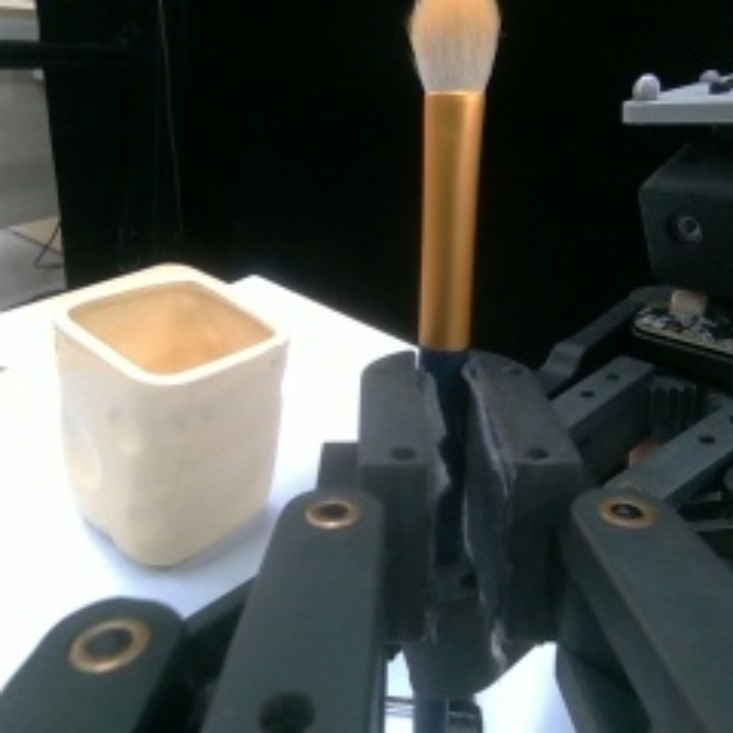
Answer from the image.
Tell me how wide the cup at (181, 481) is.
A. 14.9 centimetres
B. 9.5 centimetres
B
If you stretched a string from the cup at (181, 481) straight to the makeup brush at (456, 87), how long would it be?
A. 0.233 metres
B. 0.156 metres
A
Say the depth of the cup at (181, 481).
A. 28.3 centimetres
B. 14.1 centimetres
A
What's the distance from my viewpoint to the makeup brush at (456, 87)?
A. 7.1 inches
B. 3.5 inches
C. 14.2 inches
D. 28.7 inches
B
